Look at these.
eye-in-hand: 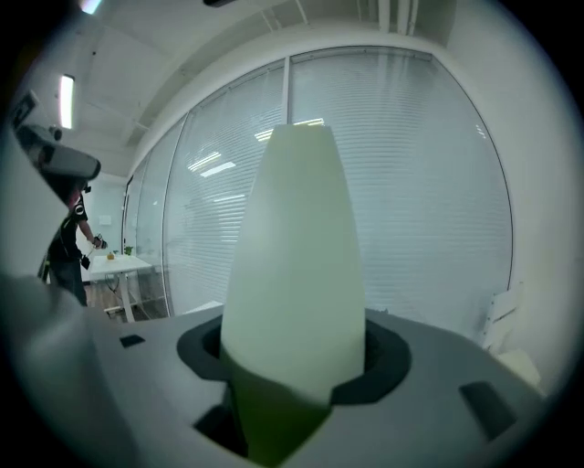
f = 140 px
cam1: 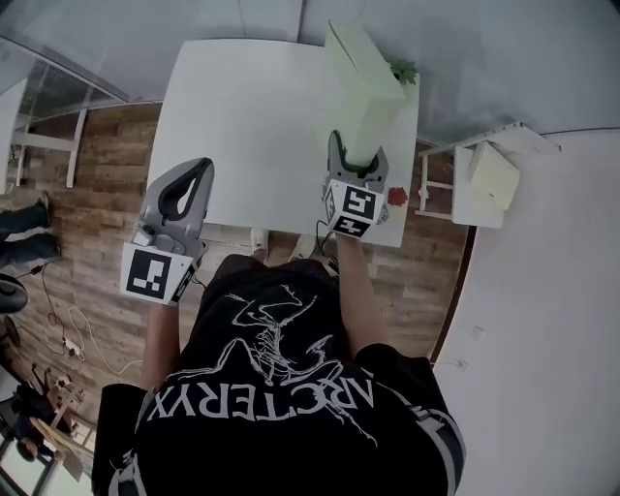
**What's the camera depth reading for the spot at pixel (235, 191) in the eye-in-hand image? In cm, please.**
around 64.0 centimeters

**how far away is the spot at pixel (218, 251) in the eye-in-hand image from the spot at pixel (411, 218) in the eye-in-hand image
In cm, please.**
around 85.7 centimeters

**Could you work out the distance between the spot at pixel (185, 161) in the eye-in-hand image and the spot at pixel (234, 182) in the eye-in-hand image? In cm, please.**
around 64.2 centimeters

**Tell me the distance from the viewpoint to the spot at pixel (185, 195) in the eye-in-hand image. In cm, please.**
around 79.9 centimeters

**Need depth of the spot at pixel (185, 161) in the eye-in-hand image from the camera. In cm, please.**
around 84.3 centimeters

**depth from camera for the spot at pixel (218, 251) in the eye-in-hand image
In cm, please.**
around 66.6 centimeters

